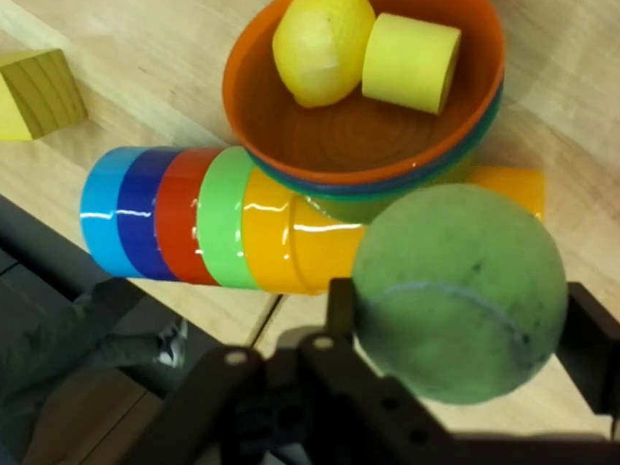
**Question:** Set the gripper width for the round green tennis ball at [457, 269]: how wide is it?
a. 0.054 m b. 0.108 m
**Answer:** a.

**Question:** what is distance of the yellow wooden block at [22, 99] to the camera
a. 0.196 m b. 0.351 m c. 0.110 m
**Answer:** b.

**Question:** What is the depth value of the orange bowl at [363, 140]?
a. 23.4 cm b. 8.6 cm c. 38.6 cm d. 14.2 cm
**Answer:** a.

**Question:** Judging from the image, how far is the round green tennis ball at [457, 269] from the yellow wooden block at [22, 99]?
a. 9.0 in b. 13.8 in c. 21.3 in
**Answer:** b.

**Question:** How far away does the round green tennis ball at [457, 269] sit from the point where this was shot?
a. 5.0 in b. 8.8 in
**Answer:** a.

